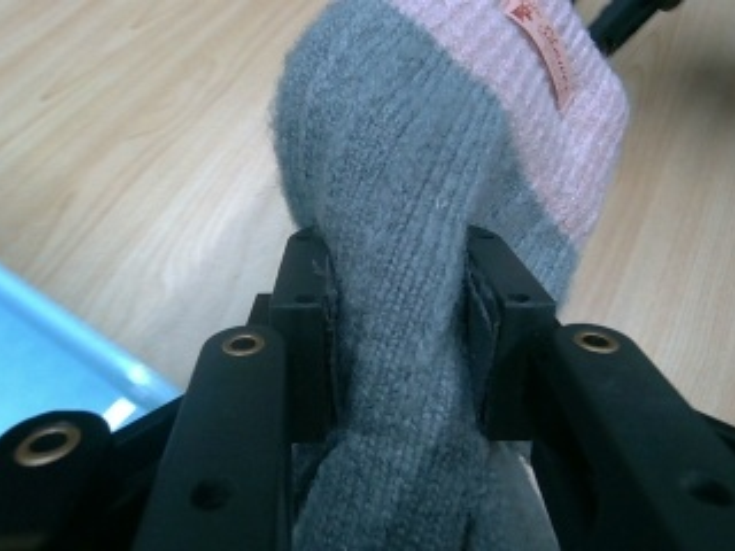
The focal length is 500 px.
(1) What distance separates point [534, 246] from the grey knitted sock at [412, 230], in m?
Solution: 0.046
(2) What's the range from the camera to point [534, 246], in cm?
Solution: 12.5
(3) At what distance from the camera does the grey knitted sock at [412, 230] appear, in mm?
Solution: 93
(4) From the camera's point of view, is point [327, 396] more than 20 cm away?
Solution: nope
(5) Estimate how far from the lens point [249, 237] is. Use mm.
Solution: 259
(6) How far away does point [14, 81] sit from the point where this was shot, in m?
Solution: 0.295
